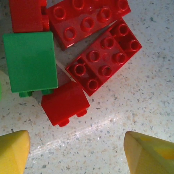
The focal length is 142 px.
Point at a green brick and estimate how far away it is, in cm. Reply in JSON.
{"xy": [30, 61], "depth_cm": 9.3}
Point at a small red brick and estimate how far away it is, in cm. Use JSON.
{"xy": [64, 103], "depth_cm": 10.2}
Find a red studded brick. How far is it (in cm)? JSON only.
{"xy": [105, 58], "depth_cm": 11.5}
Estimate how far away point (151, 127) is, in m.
0.16
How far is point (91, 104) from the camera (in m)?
0.14
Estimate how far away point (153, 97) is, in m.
0.15
